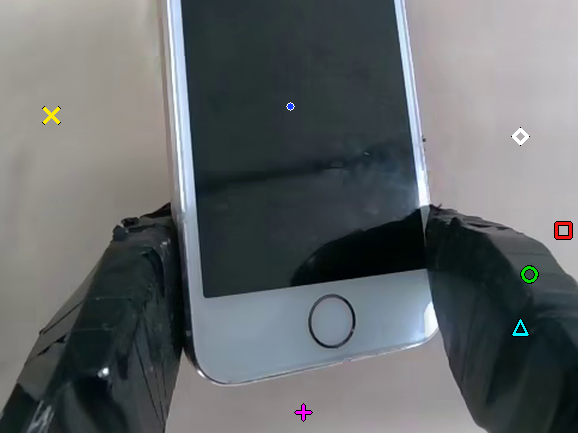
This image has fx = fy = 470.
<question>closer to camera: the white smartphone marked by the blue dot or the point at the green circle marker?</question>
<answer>point at the green circle marker</answer>
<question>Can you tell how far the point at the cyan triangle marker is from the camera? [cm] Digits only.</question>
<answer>6.6</answer>
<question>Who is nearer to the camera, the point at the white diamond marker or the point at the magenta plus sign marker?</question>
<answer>point at the magenta plus sign marker</answer>
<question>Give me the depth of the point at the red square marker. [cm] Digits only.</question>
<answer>11.5</answer>
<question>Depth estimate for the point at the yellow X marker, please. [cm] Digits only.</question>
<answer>10.5</answer>
